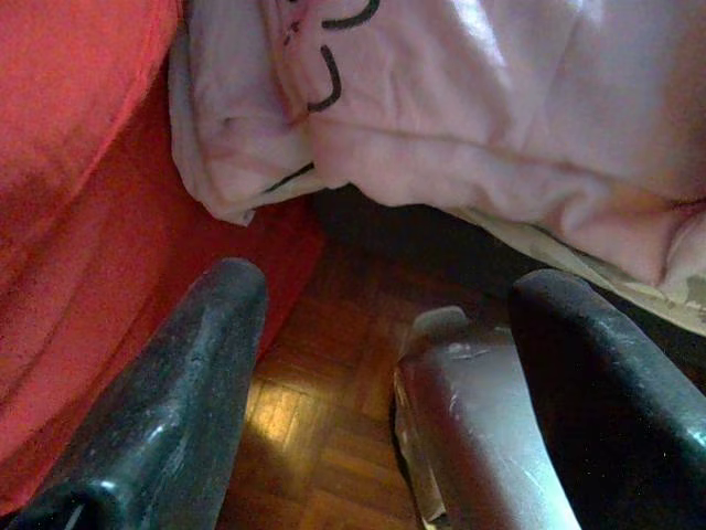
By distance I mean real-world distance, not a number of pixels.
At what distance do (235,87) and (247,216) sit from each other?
0.463 feet

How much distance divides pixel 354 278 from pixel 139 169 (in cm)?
34.7

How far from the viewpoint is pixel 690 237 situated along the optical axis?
17.5 cm

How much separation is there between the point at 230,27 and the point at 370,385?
1.439 ft

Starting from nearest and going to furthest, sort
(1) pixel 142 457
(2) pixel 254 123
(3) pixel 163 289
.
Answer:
(1) pixel 142 457 < (2) pixel 254 123 < (3) pixel 163 289

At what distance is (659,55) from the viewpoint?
6.18 inches

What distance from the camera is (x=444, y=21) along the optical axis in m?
0.17

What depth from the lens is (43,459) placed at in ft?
0.86

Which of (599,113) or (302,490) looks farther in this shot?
(302,490)

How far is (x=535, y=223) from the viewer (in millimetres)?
238

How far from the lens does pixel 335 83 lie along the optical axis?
0.20 metres

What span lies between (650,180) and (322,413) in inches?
18.50

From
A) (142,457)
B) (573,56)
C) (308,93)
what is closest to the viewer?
(142,457)

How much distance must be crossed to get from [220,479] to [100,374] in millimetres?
249

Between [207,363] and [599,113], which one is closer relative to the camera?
[207,363]

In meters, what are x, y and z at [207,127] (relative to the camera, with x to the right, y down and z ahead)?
(-0.088, -0.083, 0.272)

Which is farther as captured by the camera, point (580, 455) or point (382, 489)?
point (382, 489)

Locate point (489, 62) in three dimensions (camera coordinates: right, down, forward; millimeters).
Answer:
(54, -79, 174)

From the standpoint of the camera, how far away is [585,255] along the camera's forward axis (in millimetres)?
239

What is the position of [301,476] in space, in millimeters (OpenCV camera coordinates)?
(-62, 264, 547)

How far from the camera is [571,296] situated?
8.3cm

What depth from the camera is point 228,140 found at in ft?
0.88
